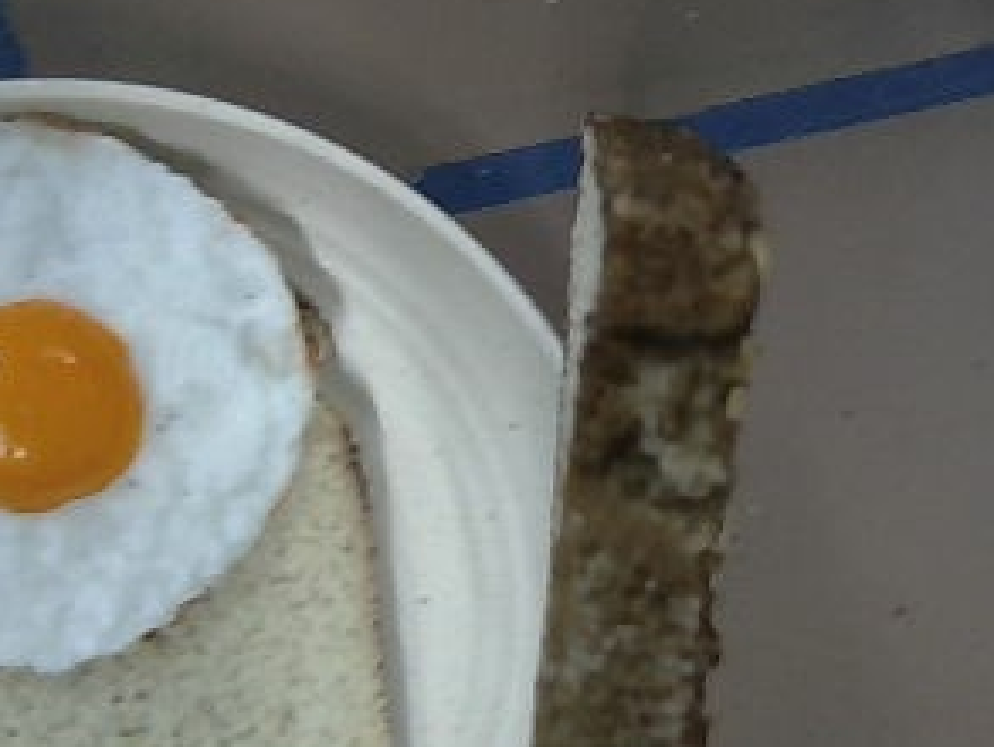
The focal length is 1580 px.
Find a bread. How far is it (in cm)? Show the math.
Location: (666, 219)
Endpoints: (553, 553), (715, 568)
Size in pixels = sqrt((715 - 553)**2 + (568 - 553)**2) = 163 px
Real size ~ 1.7 cm
Distance from the camera = focal length * real size / size in pixels = 1580 * 1.7 / 163 = 16.5 cm
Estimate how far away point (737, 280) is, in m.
0.158
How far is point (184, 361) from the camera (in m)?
0.267
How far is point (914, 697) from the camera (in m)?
0.339
